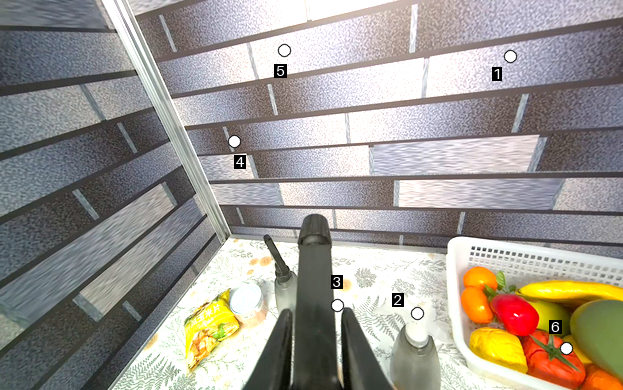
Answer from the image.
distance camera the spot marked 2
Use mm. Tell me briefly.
About 292 mm.
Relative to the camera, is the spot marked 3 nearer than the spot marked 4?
yep
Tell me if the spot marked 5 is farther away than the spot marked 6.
yep
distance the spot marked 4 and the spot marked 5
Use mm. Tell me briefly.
Close to 277 mm.
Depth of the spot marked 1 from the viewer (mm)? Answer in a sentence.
It's roughly 412 mm from the lens.
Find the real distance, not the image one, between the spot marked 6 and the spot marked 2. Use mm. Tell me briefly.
Estimated: 278 mm.
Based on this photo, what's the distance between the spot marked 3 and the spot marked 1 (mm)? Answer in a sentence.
It comes to 601 mm.
